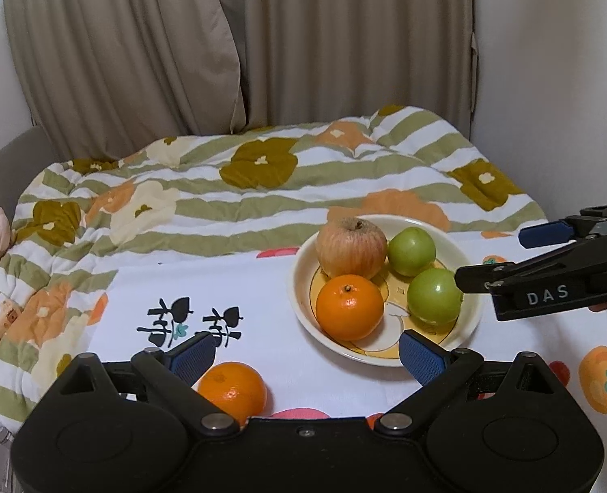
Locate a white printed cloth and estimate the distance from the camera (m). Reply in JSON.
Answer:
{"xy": [238, 292], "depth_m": 0.337}

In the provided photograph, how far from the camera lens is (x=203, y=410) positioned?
0.209 feet

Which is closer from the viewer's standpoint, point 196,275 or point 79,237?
point 196,275

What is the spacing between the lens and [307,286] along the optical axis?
1.044 feet

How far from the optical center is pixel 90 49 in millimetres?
882

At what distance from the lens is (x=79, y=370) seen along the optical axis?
6.9cm

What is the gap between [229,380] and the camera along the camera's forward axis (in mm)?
212

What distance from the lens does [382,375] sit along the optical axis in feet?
0.804

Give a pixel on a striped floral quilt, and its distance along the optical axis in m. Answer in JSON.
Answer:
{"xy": [246, 187], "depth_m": 0.871}

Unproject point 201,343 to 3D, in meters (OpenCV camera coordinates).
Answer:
(-0.045, 0.042, 0.122)

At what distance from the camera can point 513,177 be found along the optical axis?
0.982 meters

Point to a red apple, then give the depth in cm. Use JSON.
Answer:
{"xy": [351, 247], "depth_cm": 28.1}

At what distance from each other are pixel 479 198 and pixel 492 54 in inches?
29.42

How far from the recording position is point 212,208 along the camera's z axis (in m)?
0.796

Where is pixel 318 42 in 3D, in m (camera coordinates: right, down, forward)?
(0.060, -0.840, 1.039)

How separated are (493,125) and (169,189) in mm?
1287

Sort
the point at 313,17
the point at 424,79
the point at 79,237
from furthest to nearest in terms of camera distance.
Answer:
the point at 424,79 > the point at 313,17 > the point at 79,237

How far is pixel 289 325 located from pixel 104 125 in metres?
1.459

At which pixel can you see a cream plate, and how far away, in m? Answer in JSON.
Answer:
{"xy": [299, 292], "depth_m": 0.294}

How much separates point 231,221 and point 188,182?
26.0 centimetres

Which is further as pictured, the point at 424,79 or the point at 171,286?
the point at 424,79

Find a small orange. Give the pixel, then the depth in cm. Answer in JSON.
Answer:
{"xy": [232, 391], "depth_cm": 20.7}
